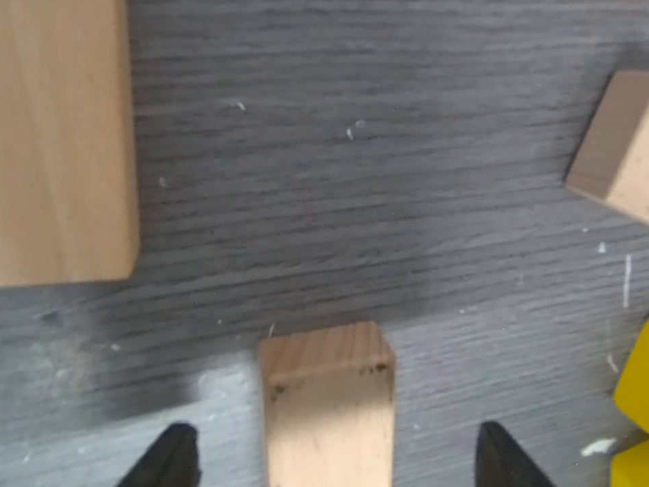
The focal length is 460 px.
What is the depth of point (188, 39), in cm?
8.5
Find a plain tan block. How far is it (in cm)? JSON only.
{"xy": [328, 372], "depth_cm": 9.3}
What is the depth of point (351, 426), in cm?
9.7
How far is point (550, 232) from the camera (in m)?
0.120
